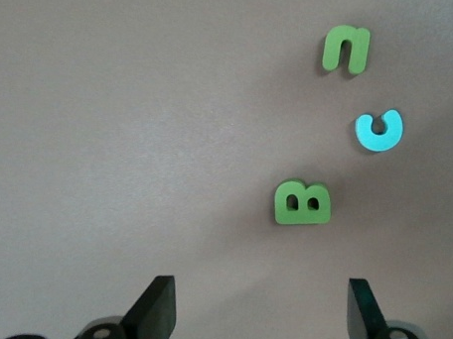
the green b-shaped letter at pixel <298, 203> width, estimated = 32 mm
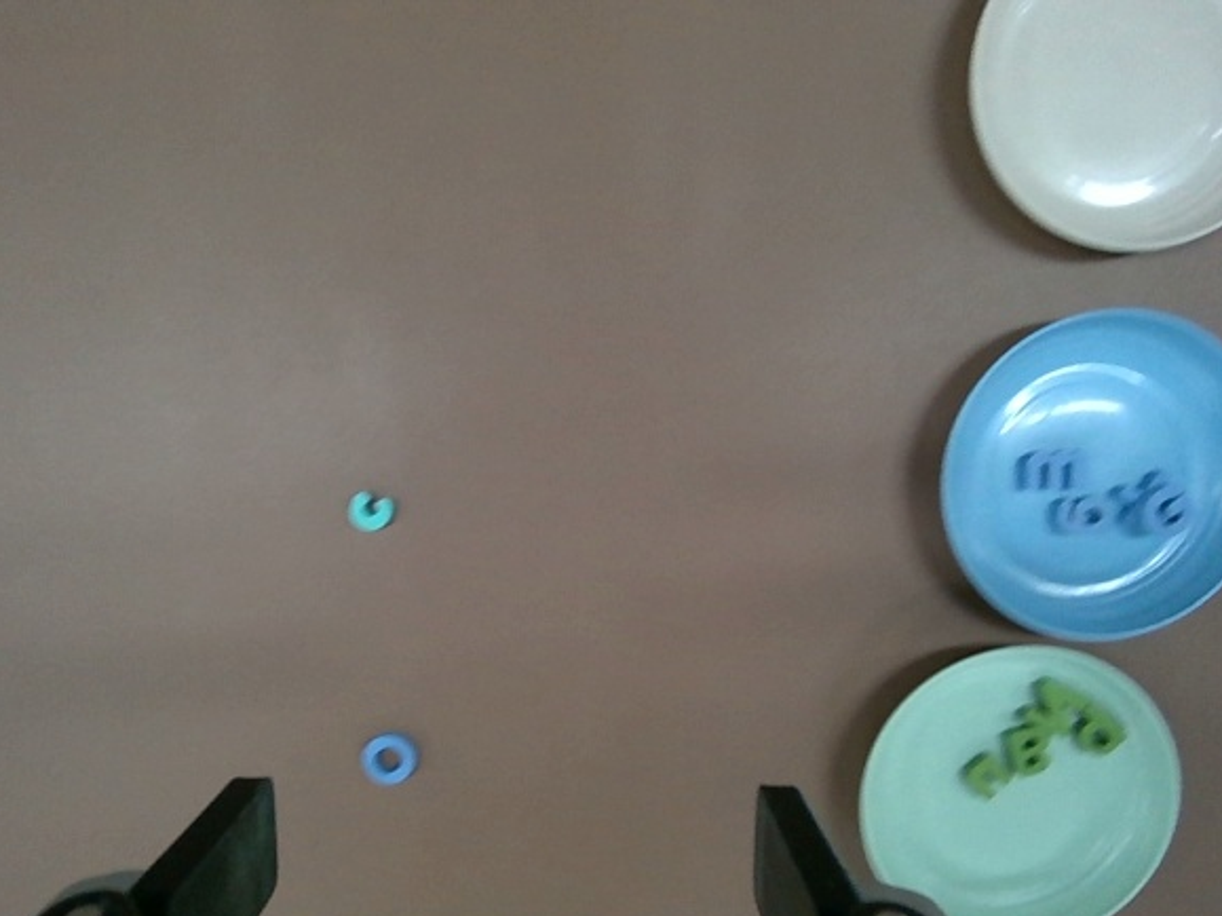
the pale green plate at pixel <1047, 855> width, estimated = 195 mm
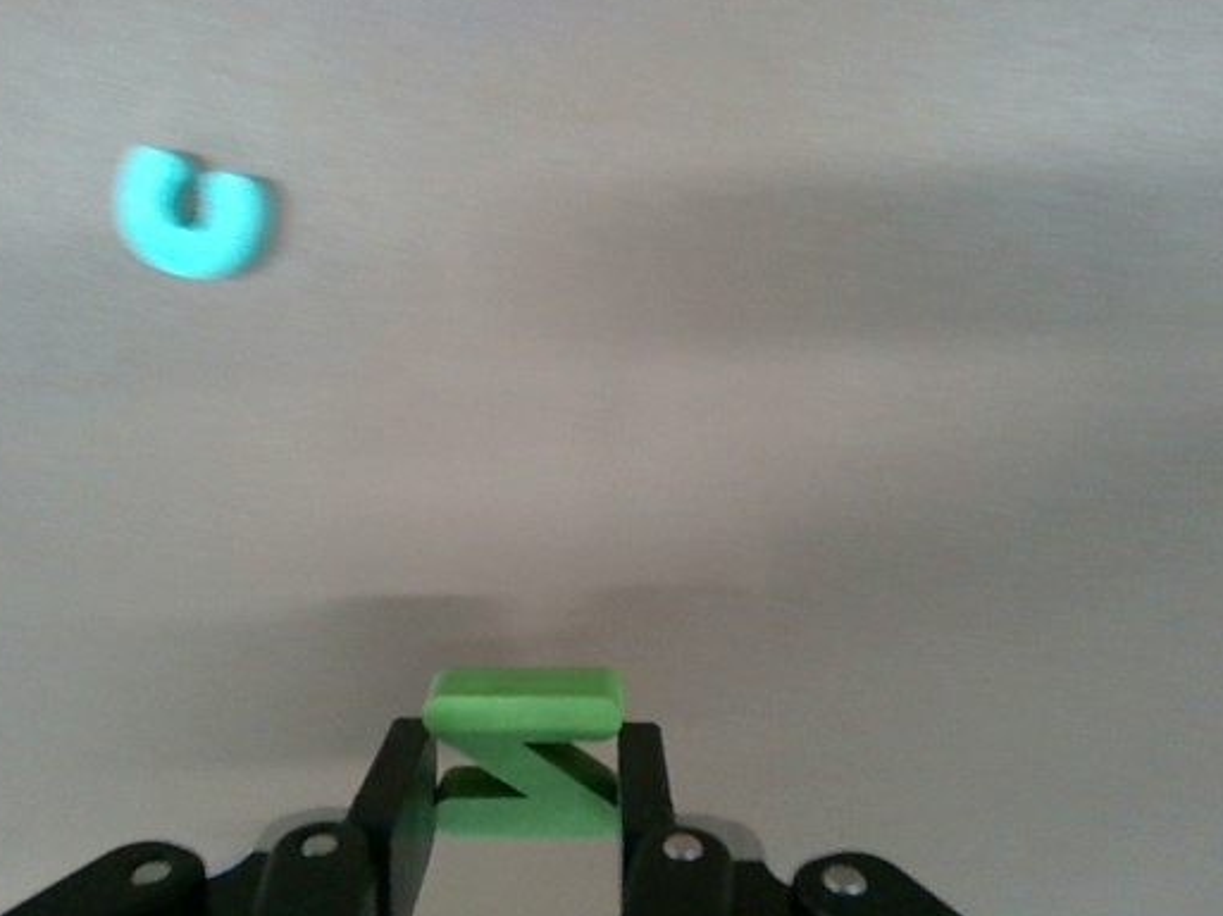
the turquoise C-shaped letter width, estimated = 20 mm
